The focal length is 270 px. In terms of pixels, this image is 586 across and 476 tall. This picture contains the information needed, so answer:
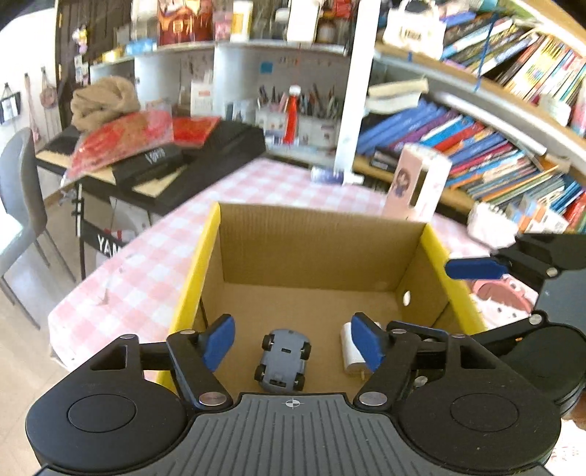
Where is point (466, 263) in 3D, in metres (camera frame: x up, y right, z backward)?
(-0.008, 0.127, -0.174)

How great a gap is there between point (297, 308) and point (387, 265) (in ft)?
0.392

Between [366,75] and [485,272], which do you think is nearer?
[485,272]

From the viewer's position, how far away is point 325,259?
0.310 metres

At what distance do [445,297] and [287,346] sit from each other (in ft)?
0.514

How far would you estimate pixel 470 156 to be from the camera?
51.6 centimetres

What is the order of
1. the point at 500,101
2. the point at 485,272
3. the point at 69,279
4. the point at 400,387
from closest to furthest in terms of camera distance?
the point at 400,387
the point at 485,272
the point at 500,101
the point at 69,279

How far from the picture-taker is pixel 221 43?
0.562 m

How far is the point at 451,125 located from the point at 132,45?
1088 mm

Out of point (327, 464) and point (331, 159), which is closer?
point (327, 464)

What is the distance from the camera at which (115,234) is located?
3.419ft

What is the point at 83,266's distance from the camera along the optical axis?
3.429 feet

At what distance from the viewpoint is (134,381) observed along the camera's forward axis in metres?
0.060

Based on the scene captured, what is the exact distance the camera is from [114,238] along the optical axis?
0.913m

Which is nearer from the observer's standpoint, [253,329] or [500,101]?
[253,329]

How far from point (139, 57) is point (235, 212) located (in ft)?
2.997

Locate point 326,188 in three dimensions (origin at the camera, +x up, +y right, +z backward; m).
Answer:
(0.135, 0.067, -0.561)

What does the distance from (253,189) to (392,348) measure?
0.487 m

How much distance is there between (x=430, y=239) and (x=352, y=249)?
8.9cm

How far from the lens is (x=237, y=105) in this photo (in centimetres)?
73.9

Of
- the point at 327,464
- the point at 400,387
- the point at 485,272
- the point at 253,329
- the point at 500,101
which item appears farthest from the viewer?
the point at 500,101

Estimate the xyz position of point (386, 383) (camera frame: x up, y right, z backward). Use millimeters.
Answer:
(-35, 25, -65)

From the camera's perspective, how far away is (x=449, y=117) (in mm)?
493
